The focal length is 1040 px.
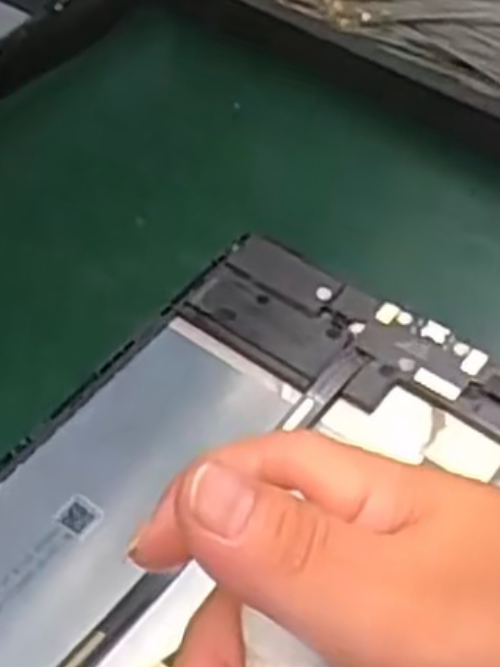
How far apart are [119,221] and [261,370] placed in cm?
11.0

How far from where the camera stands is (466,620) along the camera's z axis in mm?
198

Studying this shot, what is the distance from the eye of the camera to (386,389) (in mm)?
321

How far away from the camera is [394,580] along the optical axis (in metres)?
0.200

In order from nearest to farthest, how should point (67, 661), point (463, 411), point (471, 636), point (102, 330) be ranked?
point (471, 636) < point (67, 661) < point (463, 411) < point (102, 330)

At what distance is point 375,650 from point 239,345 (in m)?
0.148

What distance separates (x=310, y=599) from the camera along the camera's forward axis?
19.8 centimetres

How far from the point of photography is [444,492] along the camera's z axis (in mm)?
219

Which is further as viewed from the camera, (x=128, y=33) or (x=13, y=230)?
(x=128, y=33)

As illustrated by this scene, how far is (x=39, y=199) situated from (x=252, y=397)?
14.7cm

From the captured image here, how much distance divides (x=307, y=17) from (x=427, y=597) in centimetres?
31.8

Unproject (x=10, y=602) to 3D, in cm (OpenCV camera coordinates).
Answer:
(-6.5, 7.3, 27.9)

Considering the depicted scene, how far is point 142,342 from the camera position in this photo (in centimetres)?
33.0

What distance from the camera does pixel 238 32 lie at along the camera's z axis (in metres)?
0.456

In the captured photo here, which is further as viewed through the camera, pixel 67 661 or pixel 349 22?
pixel 349 22

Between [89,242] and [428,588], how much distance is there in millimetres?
237

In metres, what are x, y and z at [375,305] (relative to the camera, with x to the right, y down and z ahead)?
(0.040, -0.009, 0.338)

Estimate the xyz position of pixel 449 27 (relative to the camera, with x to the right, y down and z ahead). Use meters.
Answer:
(0.084, -0.130, 0.451)

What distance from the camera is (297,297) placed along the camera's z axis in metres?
0.342

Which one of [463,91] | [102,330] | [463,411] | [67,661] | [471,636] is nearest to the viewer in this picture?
[471,636]

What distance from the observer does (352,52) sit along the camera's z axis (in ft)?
1.452

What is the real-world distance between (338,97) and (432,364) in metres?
0.156

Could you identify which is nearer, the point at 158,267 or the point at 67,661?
the point at 67,661
